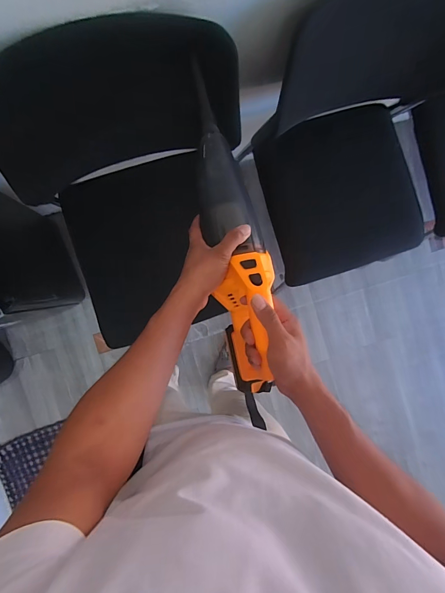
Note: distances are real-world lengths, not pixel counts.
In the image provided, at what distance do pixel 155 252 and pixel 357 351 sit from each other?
3.538ft

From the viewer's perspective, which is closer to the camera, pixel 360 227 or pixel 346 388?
pixel 360 227

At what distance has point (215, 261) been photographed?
447mm

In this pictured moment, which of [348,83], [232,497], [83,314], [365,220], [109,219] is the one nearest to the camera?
[232,497]

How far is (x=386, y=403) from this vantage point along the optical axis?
4.837ft

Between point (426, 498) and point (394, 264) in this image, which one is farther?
point (394, 264)

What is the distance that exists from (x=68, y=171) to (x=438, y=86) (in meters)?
0.860

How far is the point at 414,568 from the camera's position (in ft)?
0.644

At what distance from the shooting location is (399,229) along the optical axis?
1025mm

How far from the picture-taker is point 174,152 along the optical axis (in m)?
0.729

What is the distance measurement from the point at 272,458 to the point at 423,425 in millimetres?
1535

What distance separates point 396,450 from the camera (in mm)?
1455

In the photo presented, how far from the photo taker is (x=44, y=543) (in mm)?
220

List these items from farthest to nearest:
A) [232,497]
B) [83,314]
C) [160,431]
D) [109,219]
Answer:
[83,314]
[109,219]
[160,431]
[232,497]

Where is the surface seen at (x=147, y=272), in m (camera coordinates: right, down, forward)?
(-0.189, -0.060, 0.810)

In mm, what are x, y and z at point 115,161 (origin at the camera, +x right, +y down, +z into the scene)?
(-236, -298, 713)

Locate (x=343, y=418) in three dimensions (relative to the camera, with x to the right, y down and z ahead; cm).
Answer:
(14.7, 14.8, 39.0)

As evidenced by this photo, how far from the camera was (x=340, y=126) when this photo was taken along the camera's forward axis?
0.955m

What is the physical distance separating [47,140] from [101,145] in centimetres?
10.5

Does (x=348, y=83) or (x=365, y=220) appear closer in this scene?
(x=348, y=83)

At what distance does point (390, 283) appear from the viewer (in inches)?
56.76

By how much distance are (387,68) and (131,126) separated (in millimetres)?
632

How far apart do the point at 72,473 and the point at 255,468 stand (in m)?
0.167
